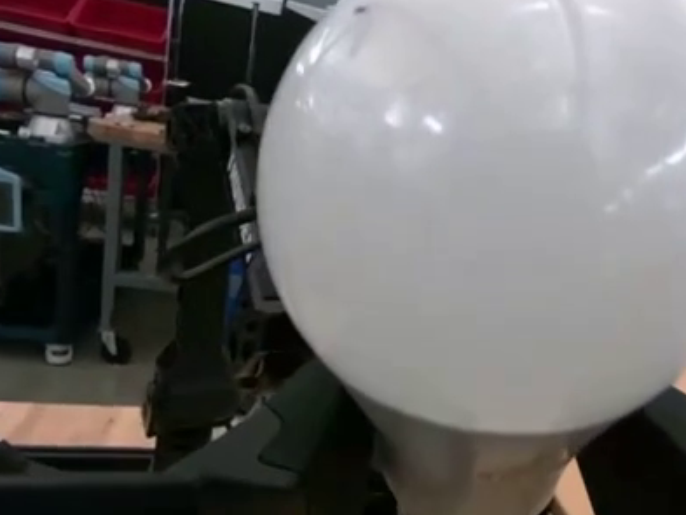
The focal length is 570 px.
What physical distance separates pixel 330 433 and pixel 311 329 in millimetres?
13

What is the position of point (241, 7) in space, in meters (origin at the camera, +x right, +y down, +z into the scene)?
(-0.635, -1.608, 3.767)

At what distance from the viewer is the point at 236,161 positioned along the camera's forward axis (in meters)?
0.482

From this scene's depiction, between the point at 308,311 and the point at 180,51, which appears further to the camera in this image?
the point at 180,51

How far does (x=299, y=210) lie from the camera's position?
2.53 inches

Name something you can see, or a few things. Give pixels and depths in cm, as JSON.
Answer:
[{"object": "white frosted globe", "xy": [510, 192], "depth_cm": 5.4}]

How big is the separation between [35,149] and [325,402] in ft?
7.792

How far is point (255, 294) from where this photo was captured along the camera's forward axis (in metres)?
0.283

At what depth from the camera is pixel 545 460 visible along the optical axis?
2.69 inches

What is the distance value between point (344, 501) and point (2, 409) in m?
0.798

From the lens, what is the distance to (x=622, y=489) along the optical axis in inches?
2.94

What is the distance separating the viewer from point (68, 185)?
2221mm

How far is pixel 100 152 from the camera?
2428 millimetres

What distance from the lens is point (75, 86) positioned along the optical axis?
2.356 metres

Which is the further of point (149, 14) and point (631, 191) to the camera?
point (149, 14)

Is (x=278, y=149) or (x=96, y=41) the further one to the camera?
(x=96, y=41)

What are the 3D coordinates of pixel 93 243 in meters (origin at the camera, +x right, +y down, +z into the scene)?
(-1.026, -0.057, 2.516)

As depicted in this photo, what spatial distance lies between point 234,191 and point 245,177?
1.4 cm
